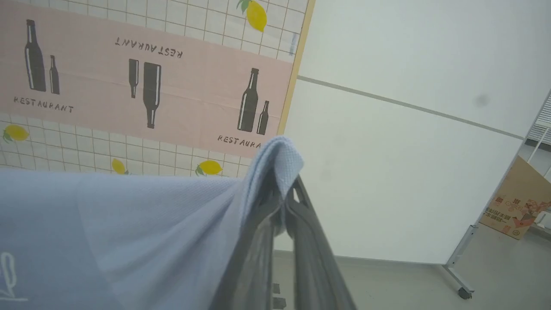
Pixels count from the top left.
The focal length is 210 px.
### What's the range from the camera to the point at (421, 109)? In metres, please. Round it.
about 0.78 m

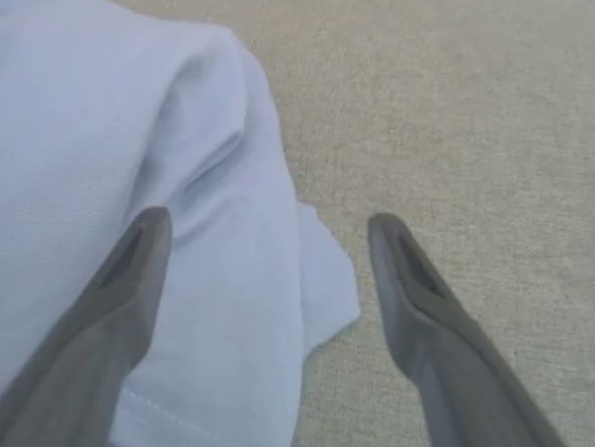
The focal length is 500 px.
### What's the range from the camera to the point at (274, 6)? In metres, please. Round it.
about 0.30 m

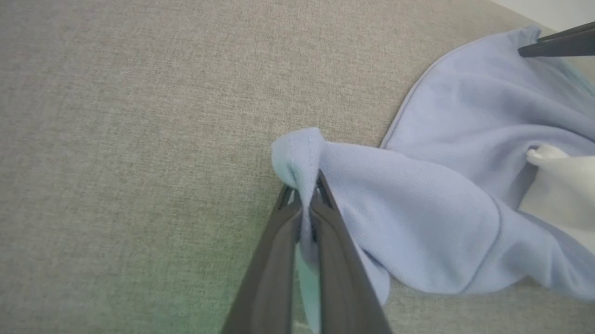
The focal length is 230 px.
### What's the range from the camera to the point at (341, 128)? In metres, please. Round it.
about 0.14 m

